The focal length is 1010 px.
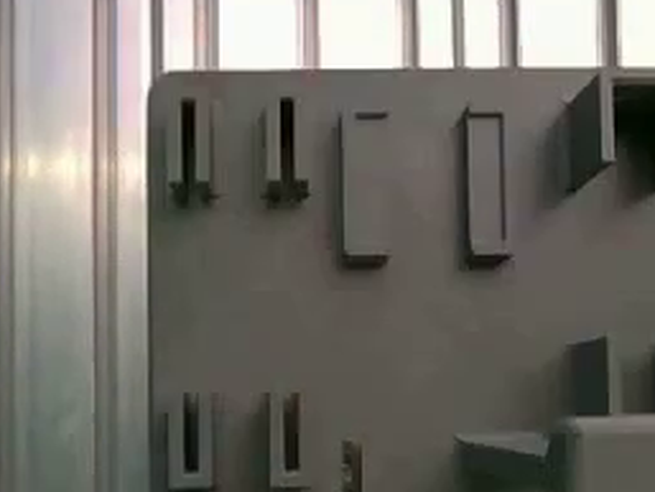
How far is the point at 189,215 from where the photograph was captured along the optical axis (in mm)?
389

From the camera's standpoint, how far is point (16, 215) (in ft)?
1.283

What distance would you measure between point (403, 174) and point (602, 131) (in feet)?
0.244

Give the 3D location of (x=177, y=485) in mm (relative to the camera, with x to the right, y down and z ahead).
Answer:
(-53, 85, 349)

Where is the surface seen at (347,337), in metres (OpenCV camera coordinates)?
(0.008, 0.035, 0.384)

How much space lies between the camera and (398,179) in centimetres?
39.4

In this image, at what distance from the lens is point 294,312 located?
15.13 inches

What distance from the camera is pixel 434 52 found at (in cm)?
41.0

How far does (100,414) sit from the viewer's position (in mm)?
380

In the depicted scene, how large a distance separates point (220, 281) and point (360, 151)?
0.234 feet

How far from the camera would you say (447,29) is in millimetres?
412

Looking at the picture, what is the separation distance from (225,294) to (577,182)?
13.9 cm

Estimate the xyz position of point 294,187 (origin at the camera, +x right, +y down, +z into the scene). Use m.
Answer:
(-0.013, -0.021, 0.381)

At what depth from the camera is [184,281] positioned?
0.385m

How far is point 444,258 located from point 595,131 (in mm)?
70

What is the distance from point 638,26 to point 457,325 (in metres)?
0.140

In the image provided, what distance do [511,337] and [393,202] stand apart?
68mm

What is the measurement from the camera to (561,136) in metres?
0.401
